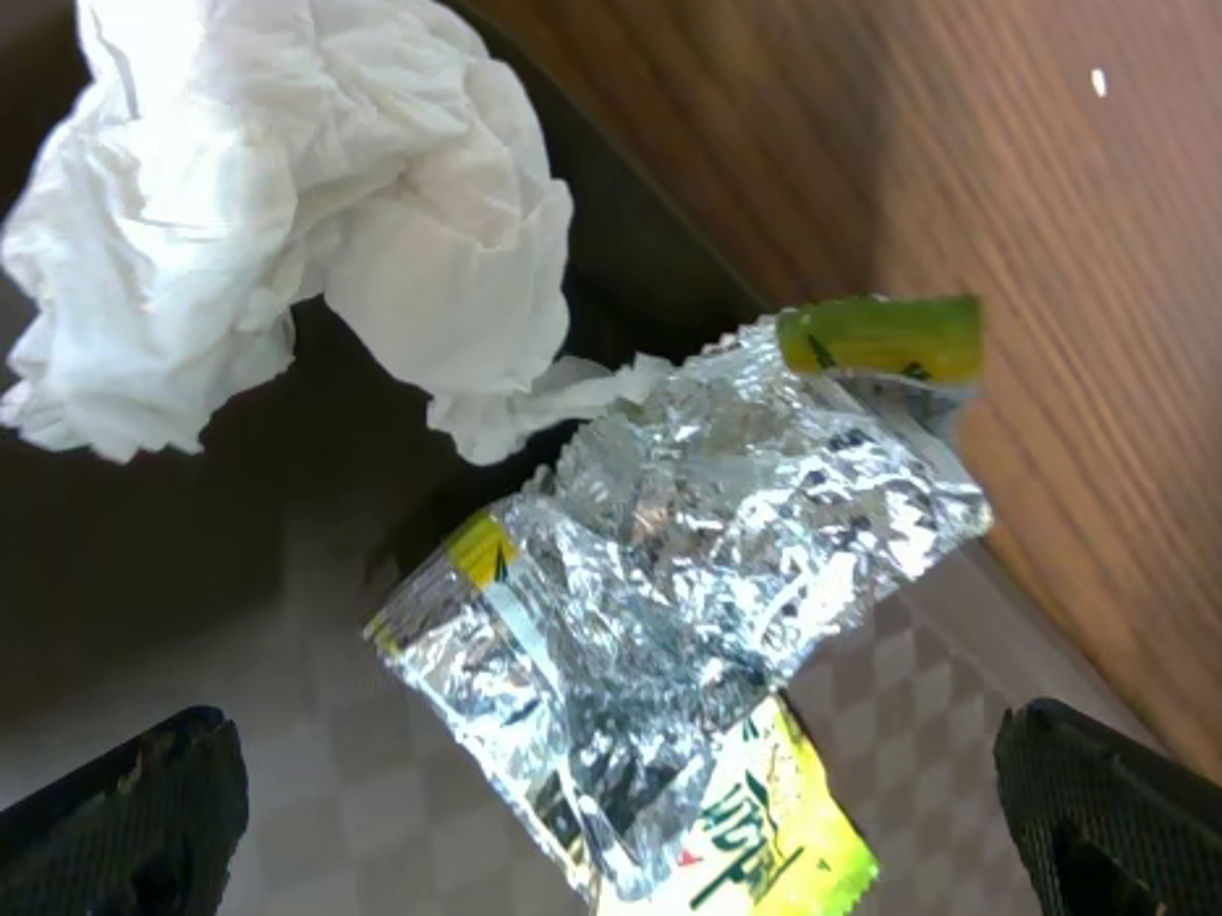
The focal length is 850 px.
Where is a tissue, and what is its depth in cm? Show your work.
Pixel: (296, 158)
Endpoints: (9, 218), (569, 222)
Size in the image = sqrt((569 - 9)**2 + (222 - 218)**2) = 560 px
True size ~ 5.5 cm
Depth = focal length * true size / size in the image = 850 * 5.5 / 560 = 8.3 cm
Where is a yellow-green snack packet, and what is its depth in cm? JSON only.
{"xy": [778, 859], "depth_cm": 16.7}
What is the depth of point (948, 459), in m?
0.12
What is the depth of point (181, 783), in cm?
8.3
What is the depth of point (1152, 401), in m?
0.24
